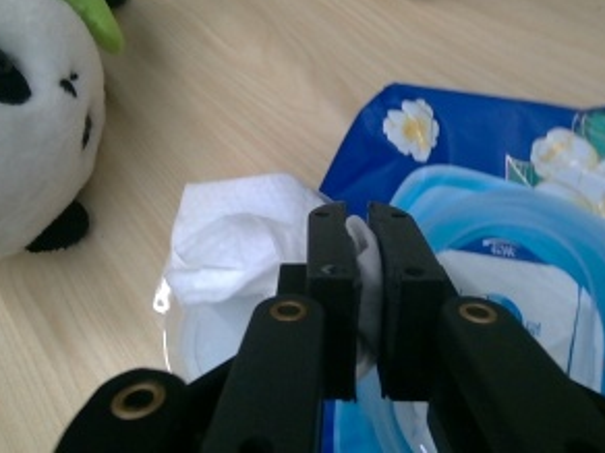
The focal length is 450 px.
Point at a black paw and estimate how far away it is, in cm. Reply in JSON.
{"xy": [63, 234], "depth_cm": 21.0}
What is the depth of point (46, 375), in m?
0.200
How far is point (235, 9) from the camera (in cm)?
27.7
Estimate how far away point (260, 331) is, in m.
0.067
